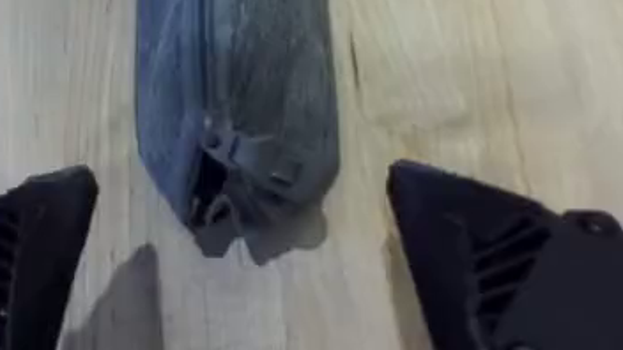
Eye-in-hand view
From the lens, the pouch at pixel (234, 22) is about 208 millimetres away.
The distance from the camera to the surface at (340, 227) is 276 millimetres.
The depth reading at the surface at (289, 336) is 262 millimetres.
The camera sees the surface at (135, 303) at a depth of 263 millimetres.
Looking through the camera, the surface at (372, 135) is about 289 millimetres away.
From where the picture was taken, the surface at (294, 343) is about 262 millimetres away.
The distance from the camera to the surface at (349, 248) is 274 millimetres.
